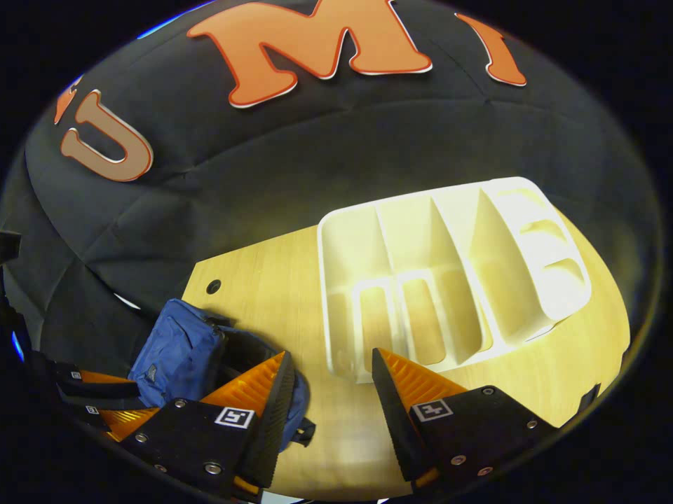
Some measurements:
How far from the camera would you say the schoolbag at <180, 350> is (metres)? The schoolbag at <180, 350> sits about 0.294 m away.
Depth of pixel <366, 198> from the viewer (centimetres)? The camera is 53.6 cm from pixel <366, 198>.
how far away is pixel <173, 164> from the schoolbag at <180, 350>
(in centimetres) Straight line: 40.9 cm.
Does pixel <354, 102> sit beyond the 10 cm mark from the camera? yep
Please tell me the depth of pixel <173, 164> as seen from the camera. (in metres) Maybe 0.330 m.
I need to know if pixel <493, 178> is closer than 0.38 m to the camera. nope
